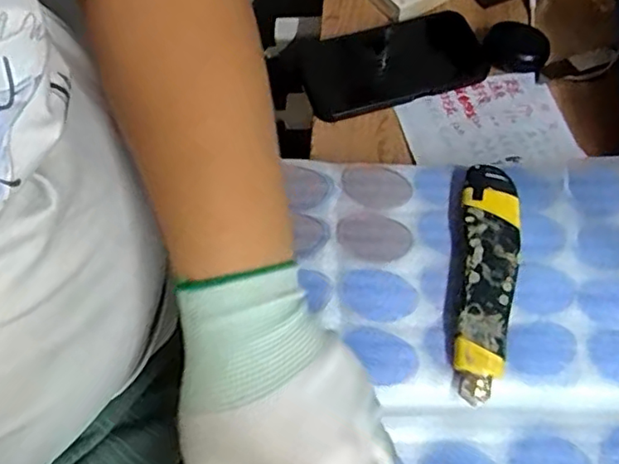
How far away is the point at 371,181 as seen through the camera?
16.84 inches

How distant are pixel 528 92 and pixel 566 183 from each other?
0.530 feet

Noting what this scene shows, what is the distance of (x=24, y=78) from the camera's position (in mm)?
253

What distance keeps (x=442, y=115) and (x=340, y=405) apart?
323 mm

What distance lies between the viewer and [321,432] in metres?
0.271

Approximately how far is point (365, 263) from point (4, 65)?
0.787 ft

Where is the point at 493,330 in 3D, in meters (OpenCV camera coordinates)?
(0.116, 0.062, 0.367)

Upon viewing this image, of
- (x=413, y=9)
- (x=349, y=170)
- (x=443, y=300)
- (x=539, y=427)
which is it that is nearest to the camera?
(x=539, y=427)

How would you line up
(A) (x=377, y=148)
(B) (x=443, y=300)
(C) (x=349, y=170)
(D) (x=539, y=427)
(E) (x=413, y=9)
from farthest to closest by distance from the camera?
(E) (x=413, y=9)
(A) (x=377, y=148)
(C) (x=349, y=170)
(B) (x=443, y=300)
(D) (x=539, y=427)

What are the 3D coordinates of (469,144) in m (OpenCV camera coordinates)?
(0.138, -0.075, 0.505)

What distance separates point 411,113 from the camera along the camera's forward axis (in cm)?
52.8

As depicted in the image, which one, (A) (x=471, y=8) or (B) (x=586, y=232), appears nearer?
(B) (x=586, y=232)

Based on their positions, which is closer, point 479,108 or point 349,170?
point 349,170

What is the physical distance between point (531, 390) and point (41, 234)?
295 mm

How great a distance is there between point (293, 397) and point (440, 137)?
310mm

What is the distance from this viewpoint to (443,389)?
0.370 meters

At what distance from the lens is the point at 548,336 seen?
381mm

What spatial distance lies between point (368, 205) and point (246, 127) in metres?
0.141

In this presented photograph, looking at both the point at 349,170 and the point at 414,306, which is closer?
the point at 414,306

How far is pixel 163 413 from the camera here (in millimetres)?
417

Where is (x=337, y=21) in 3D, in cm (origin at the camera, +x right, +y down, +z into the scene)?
(2.7, -20.2, 56.7)

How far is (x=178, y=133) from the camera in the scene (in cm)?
29.6

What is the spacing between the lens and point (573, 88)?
552 millimetres
